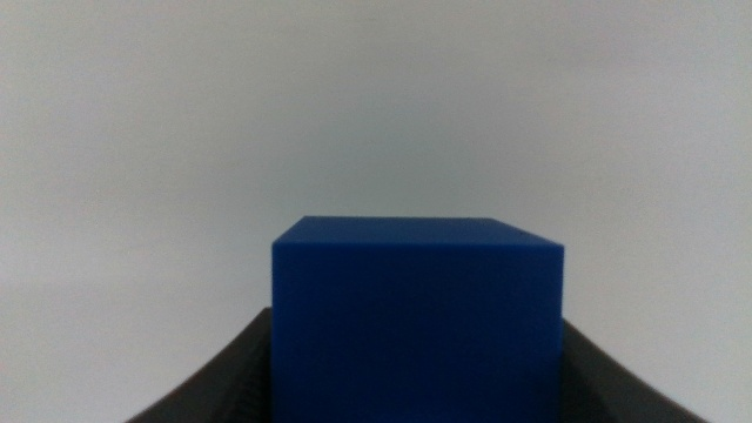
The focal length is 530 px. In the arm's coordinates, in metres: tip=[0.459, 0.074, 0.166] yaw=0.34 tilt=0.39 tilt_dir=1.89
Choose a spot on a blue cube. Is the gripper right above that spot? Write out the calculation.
Blue cube: at (418, 317)
Where the gripper would land: (405, 351)
Error right in the picture ≈ 0.003 m
Error up in the picture ≈ 0.008 m
Picture right, in the arm's axes = (cos(yaw), sin(yaw)) = (cos(0.34), sin(0.34)) = (0.943, 0.333)
Picture up, in the arm's axes = (-sin(yaw), cos(yaw)) = (-0.333, 0.943)
Move = error right * picture right + error up * picture up = 0.003 * (0.943, 0.333) + 0.008 * (-0.333, 0.943) = (0.000, 0.009) m
Goal = tip + move = (0.459, 0.074) + (0.000, 0.009) = (0.459, 0.083) m
Length of the move = sqrt(0.000^2 + 0.009^2) = 0.009 m
Lined up (within 0.02 m)? 0.009 < 0.02, so yes
